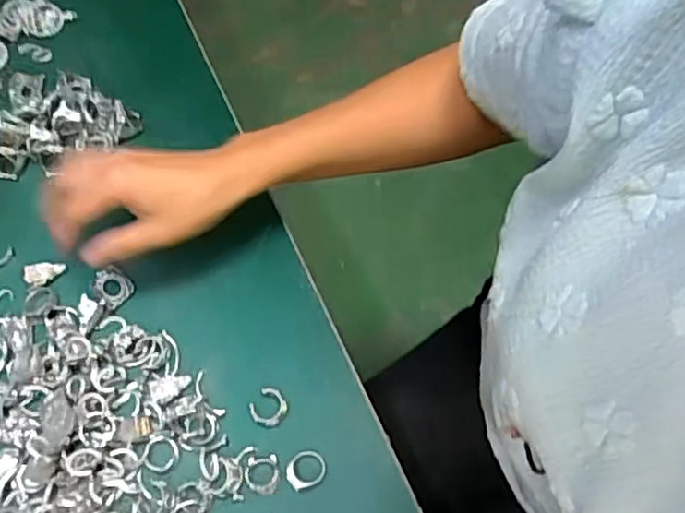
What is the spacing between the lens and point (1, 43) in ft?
1.98

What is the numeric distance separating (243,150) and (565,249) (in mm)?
231

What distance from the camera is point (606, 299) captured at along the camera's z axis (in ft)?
0.80

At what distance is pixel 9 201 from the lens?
527 mm

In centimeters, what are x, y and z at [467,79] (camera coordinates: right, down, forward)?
(7.4, -10.5, 38.4)

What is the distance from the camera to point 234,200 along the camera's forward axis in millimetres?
418

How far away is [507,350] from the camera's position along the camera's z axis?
28.8 centimetres

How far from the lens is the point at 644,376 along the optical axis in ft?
0.76

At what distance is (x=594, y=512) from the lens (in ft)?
0.84

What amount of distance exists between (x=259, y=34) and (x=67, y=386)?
1528 millimetres

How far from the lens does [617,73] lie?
0.23 meters

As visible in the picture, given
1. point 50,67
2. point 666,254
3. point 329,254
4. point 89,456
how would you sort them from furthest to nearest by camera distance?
point 329,254
point 50,67
point 89,456
point 666,254

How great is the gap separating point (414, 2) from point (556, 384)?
59.29 inches

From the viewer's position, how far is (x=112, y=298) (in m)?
0.48

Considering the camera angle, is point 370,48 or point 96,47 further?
point 370,48

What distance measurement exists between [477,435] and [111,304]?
1.025ft

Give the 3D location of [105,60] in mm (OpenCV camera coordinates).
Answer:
(-231, -191, 628)

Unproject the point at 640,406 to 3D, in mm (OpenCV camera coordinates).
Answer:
(108, 55, 235)

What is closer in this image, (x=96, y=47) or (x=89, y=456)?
(x=89, y=456)

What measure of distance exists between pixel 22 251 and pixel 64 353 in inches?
4.13

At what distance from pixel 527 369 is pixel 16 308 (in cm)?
37.9

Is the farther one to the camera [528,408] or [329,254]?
[329,254]

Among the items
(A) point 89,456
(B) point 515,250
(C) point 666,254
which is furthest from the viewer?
(A) point 89,456
